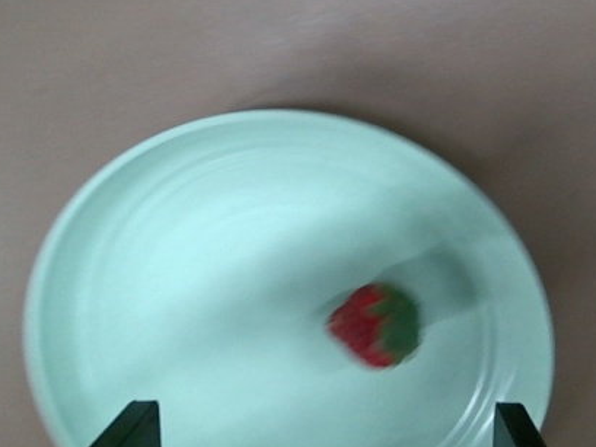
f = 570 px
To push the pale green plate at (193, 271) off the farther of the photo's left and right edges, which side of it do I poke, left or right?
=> left
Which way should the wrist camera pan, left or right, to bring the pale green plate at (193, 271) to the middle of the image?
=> left
